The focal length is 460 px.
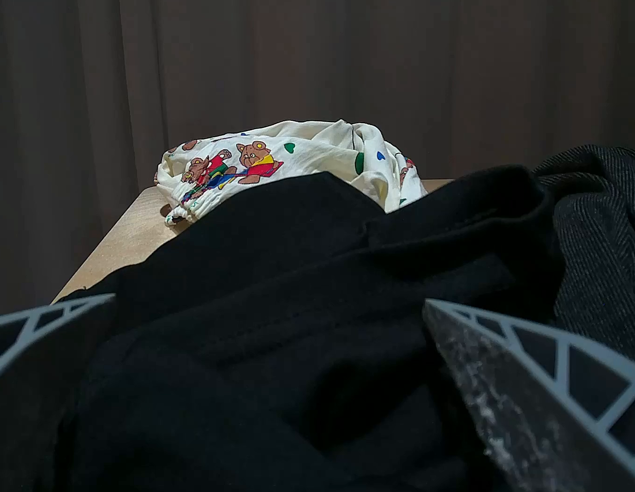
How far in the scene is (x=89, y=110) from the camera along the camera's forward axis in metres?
0.944

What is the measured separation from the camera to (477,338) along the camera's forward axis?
0.094 m

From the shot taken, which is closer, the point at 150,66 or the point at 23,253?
the point at 150,66

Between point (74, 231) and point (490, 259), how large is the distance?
3.762 feet

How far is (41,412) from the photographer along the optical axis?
81 mm

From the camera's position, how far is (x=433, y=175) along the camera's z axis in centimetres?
109.1

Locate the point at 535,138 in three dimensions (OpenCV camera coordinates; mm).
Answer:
(516, -243, 1058)

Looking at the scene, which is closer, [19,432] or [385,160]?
[19,432]

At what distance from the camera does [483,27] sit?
953 mm

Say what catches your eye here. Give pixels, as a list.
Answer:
- black garment (260,363)

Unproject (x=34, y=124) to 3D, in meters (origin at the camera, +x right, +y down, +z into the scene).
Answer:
(-0.660, -0.271, 0.959)

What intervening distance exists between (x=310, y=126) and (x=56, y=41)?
81.6cm

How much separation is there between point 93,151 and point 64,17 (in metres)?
0.311

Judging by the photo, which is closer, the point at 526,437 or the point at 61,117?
the point at 526,437

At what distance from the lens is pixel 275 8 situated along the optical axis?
2.974ft

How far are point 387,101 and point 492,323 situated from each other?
987 mm

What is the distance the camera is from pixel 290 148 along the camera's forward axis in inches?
12.81

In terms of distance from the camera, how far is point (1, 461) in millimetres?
70
